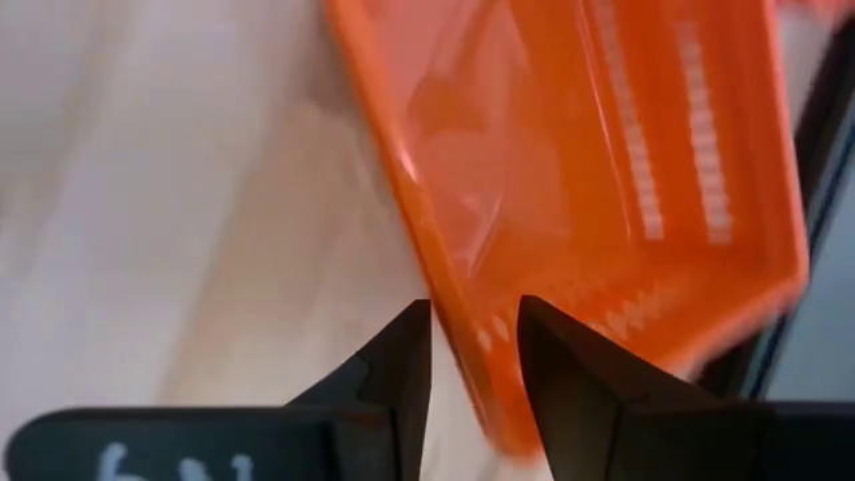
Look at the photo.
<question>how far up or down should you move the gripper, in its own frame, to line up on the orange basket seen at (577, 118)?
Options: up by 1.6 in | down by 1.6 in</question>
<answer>up by 1.6 in</answer>
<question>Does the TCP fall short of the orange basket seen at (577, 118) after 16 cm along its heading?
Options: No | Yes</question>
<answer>No</answer>
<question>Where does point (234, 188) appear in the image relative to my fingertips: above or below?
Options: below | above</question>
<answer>above</answer>
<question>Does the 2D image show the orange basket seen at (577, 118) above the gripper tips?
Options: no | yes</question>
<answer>yes</answer>
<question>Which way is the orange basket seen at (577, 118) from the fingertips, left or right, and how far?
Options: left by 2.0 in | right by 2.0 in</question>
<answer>right by 2.0 in</answer>
